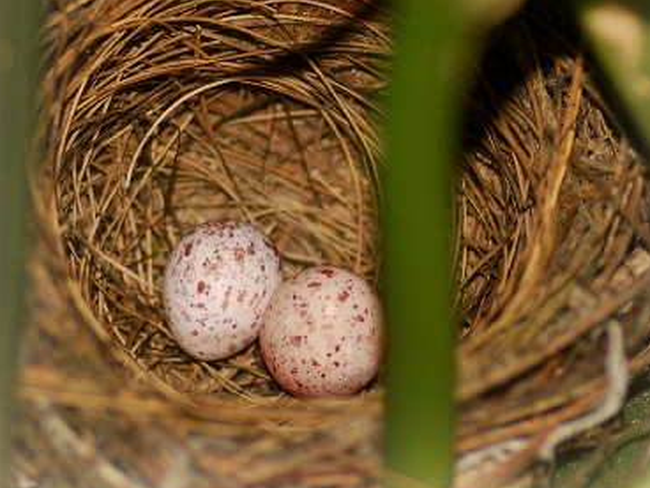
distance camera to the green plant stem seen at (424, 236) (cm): 12.7
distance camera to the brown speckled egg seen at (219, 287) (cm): 18.0
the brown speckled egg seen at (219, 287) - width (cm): 1.6
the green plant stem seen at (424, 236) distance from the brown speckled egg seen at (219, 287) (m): 0.061
